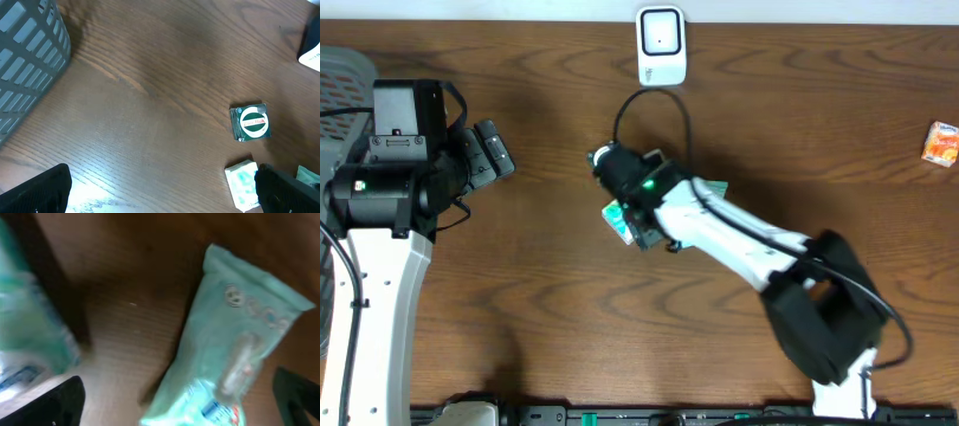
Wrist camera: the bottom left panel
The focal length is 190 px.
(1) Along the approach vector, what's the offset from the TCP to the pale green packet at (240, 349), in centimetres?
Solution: 2.8 cm
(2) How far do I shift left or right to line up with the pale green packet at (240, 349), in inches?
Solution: right 1.6 in
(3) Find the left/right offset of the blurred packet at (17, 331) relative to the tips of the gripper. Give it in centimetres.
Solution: left 6.6 cm
